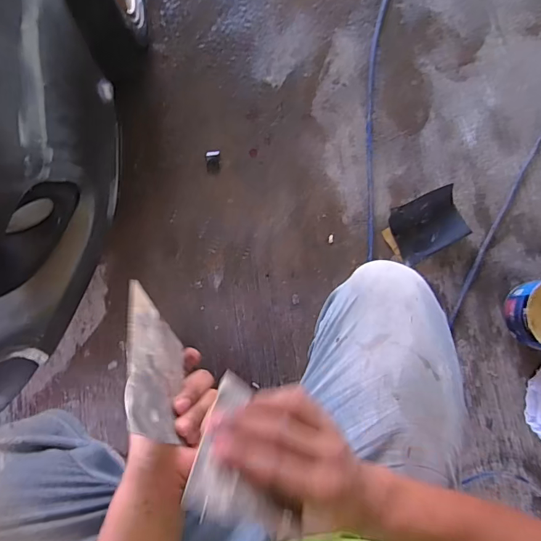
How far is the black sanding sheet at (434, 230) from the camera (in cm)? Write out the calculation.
Endpoints: (394, 241), (459, 211)
Real size: about 13.9 cm
Size in pixels = sqrt((459 - 394)^2 + (241 - 211)^2) = 72 px
Focal length: about 410 px
Depth = focal length * real size / size in pixels = 410 * 13.9 / 72 = 79.2 cm
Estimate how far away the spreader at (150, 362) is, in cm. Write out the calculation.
Endpoints: (137, 280), (131, 433)
Real size: about 13.8 cm
Size in pixels = sqrt((137 - 131)^2 + (433 - 280)^2) = 153 px
Depth = focal length * real size / size in pixels = 410 * 13.8 / 153 = 37.0 cm
